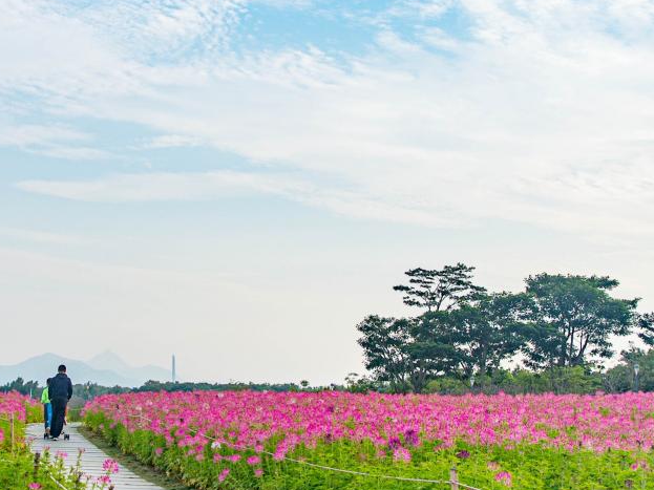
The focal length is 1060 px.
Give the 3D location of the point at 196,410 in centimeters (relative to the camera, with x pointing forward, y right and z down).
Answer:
(1679, -208, 262)

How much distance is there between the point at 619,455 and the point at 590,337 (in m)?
54.4

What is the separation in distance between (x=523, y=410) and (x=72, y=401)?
2961 centimetres

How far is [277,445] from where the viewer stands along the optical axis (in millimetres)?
12079

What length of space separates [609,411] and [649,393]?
11.4 feet

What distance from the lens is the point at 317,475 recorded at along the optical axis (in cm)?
1059

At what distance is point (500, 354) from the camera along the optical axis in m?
53.8

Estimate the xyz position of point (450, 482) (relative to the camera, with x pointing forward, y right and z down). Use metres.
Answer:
(8.22, 0.91, 1.78)

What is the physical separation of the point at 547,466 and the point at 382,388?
32.5 meters

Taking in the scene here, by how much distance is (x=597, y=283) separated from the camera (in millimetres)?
61446

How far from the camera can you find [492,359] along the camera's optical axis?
2094 inches

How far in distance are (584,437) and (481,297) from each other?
4246 centimetres

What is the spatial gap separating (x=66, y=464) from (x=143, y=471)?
216cm

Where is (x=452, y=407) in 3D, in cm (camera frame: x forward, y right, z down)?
(1472, 166, 219)

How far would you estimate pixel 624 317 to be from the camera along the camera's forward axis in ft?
203

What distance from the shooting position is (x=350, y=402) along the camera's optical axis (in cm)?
1641

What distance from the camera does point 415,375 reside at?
162ft

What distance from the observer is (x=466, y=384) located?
34.9 metres
